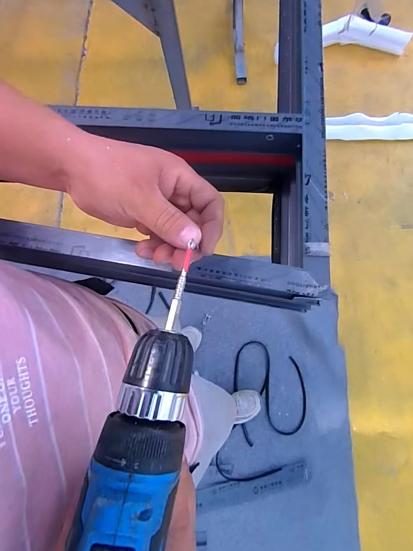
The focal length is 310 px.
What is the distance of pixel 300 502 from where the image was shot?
115.8 centimetres

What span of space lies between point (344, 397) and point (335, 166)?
3.376ft

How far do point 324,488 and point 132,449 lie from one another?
130.2 cm

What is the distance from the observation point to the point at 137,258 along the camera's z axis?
12.34 inches

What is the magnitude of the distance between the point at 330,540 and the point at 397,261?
1111 mm

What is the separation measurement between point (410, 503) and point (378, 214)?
1150mm

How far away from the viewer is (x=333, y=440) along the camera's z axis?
1170 millimetres

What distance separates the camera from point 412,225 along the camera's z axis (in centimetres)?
133.9

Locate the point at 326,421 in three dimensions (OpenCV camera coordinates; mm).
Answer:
(472, 560, 1190)

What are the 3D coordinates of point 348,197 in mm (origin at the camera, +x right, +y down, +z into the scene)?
(682, -378, 1384)

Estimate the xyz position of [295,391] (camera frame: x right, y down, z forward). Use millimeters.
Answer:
(368, 465, 1251)

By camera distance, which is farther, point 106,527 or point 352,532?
point 352,532

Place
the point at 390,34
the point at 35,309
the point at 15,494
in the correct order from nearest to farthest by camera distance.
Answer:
the point at 15,494 < the point at 35,309 < the point at 390,34

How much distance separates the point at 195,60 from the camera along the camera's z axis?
71.26 inches

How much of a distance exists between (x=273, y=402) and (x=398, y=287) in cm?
74.1

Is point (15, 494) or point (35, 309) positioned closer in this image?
point (15, 494)

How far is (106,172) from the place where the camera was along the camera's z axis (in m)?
0.225

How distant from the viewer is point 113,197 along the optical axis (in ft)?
0.756

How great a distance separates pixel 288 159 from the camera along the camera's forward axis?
378 millimetres

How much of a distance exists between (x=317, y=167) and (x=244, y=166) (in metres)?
0.125

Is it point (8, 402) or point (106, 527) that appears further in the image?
point (8, 402)

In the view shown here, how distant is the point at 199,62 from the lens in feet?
5.948

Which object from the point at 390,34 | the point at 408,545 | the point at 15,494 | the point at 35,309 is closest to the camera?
the point at 15,494
